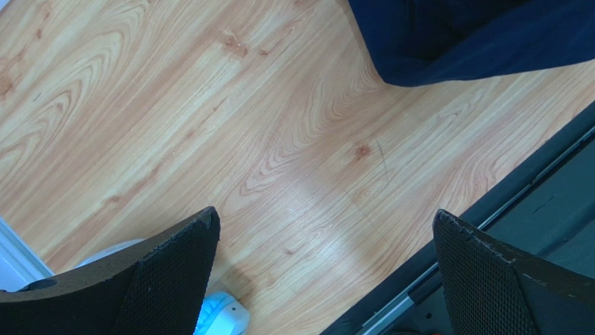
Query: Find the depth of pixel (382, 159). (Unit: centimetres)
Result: 37.3cm.
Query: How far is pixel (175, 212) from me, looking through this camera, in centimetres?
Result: 40.8cm.
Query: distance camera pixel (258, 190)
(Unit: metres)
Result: 0.393m.
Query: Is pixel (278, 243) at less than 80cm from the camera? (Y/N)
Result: Y.
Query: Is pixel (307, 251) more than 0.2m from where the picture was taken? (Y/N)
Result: Y.
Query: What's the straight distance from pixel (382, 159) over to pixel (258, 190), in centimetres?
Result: 13.3cm.
